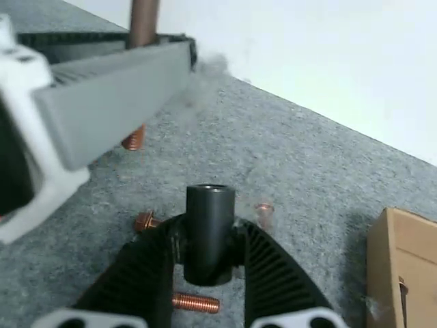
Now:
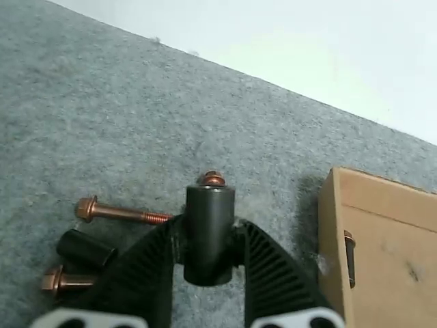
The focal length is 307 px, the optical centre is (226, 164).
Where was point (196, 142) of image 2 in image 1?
[247, 168]
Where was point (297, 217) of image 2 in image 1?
[345, 254]
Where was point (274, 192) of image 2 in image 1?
[321, 225]
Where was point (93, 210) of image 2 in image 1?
[150, 225]
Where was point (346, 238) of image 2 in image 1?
[400, 284]
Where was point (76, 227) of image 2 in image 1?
[133, 239]
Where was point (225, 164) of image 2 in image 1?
[274, 192]
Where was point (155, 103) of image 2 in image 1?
[209, 126]
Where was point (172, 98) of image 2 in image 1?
[225, 123]
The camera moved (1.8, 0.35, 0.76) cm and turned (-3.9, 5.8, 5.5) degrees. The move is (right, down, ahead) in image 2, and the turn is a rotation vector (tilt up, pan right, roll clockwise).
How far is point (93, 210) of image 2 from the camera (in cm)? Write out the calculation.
Same point in image 1: (150, 225)
Lens distortion: small
With the camera's turn undone = (150, 225) rotated by (3.9, -5.8, -5.5) degrees = (123, 214)
Shift in x = 123 - 93 = 30 px
Pixels from centre = 123 - 226 = -103 px
Depth = (focal length * move right - pixels from centre * move ahead) / shift = (307 * 1.8 - (-103) * 0.76) / 30 = (552.6 - (-78.28)) / 30 = 630.88 / 30 = 21.0 cm
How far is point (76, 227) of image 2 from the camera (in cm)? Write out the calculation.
Same point in image 1: (133, 239)
Lens distortion: small
With the camera's turn undone = (133, 239) rotated by (3.9, -5.8, -5.5) degrees = (107, 230)
Shift in x = 107 - 76 = 31 px
Pixels from centre = 107 - 226 = -119 px
Depth = (focal length * move right - pixels from centre * move ahead) / shift = (307 * 1.8 - (-119) * 0.76) / 31 = (552.6 - (-90.44)) / 31 = 643.04 / 31 = 20.7 cm
